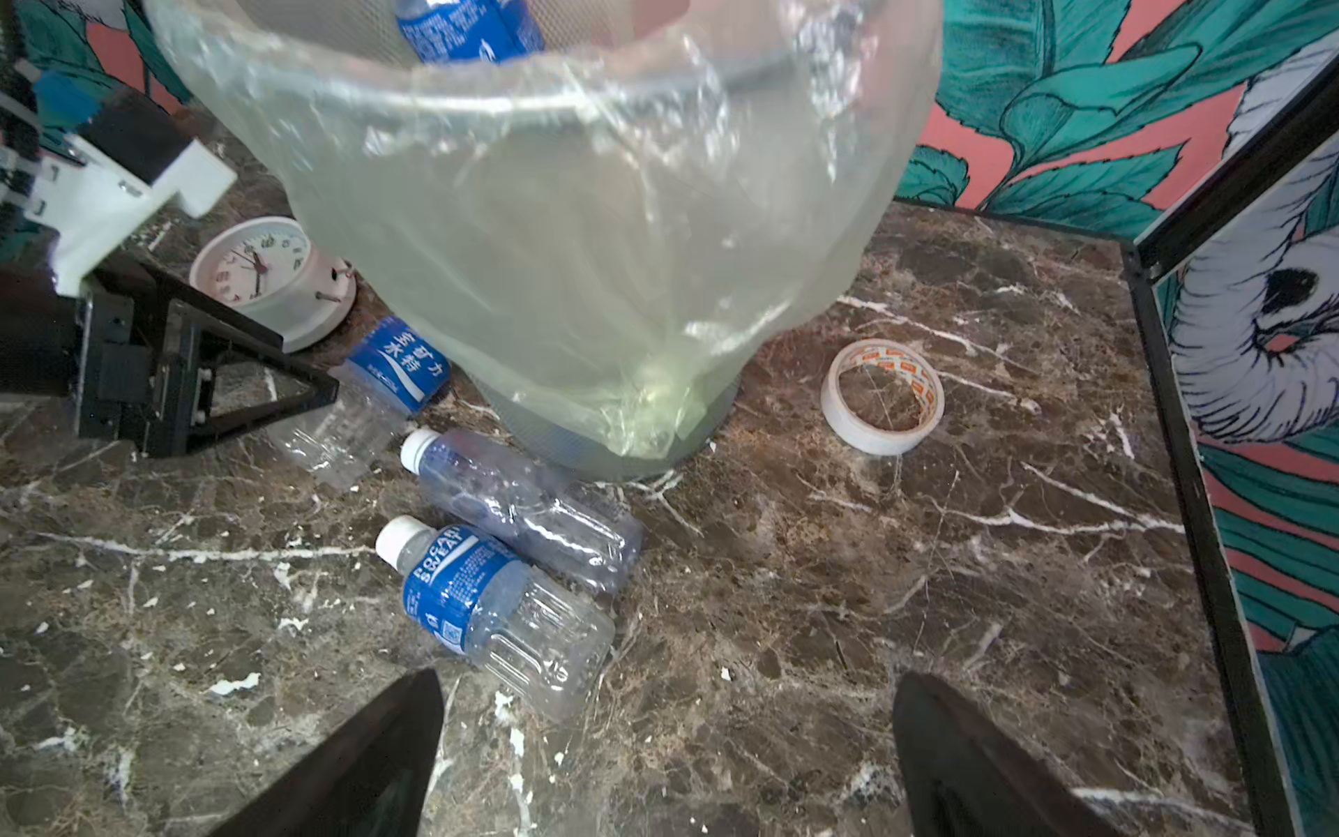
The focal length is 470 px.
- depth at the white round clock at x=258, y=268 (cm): 41.1
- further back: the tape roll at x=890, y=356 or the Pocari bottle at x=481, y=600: tape roll
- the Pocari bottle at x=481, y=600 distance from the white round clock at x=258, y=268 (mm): 364
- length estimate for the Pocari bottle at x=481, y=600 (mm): 165
